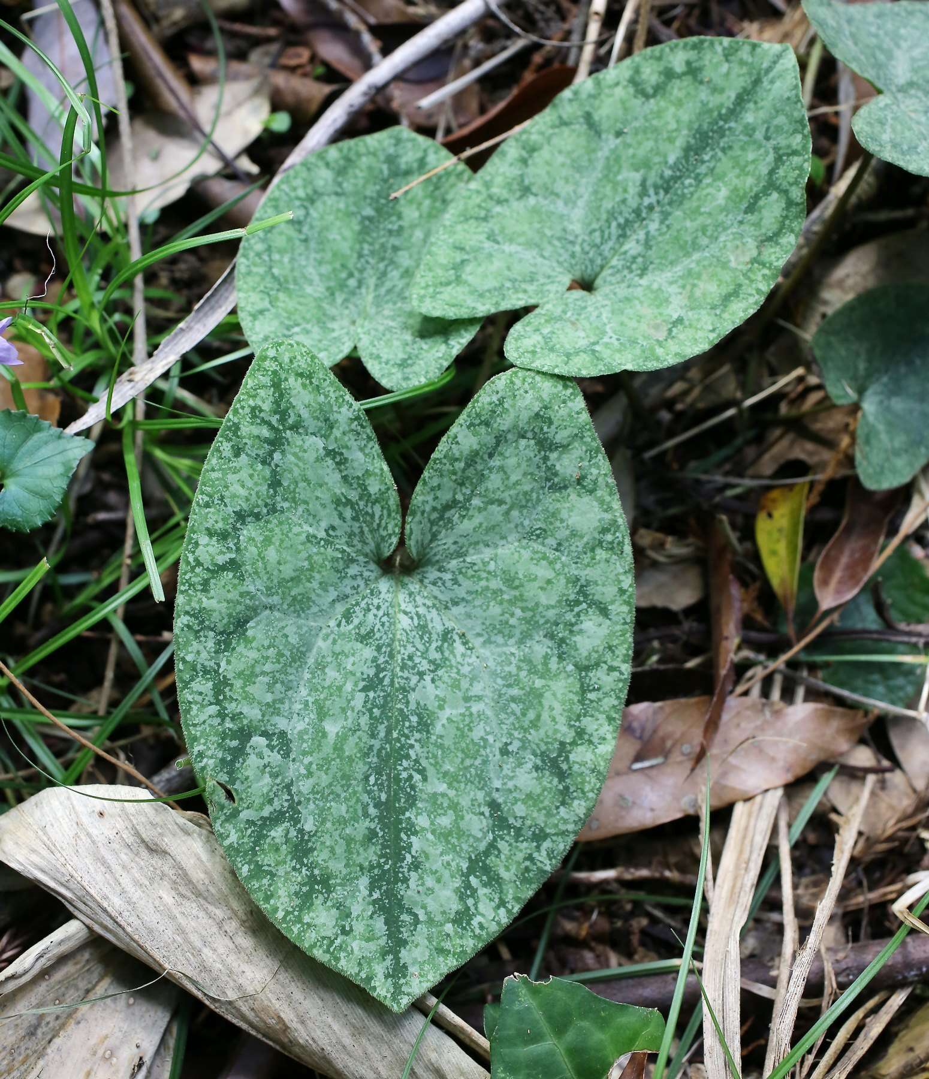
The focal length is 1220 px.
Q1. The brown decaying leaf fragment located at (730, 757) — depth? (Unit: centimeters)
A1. Approximately 24.1 cm.

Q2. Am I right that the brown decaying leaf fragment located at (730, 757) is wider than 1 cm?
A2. yes

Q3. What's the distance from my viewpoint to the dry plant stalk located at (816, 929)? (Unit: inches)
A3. Estimated at 8.6 in.

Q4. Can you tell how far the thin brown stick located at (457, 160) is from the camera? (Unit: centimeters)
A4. Estimated at 23.8 cm.

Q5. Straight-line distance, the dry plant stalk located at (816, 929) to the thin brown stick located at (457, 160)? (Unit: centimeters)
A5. Around 15.9 cm.

